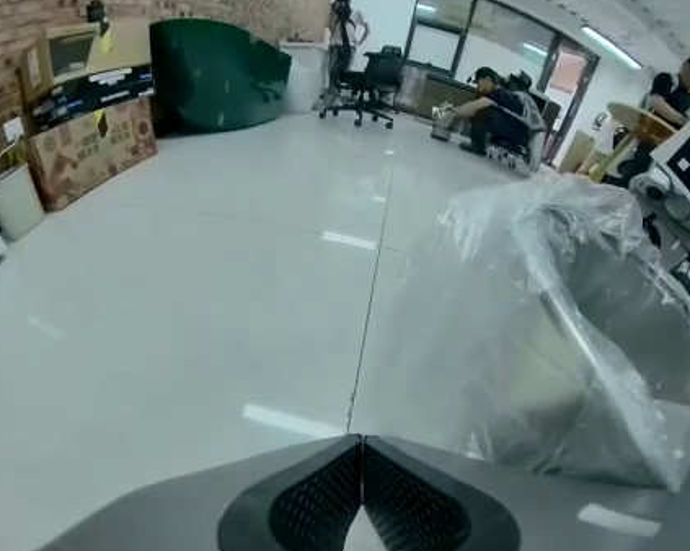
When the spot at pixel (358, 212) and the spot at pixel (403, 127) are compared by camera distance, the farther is the spot at pixel (403, 127).
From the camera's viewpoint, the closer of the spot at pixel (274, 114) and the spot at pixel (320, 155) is the spot at pixel (320, 155).
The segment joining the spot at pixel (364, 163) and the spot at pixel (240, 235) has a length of 79.9 centimetres.
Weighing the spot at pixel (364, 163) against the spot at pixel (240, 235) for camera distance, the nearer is the spot at pixel (240, 235).
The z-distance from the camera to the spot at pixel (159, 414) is 25.8 centimetres.
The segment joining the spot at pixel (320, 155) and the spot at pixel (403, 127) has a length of 180.5 centimetres.
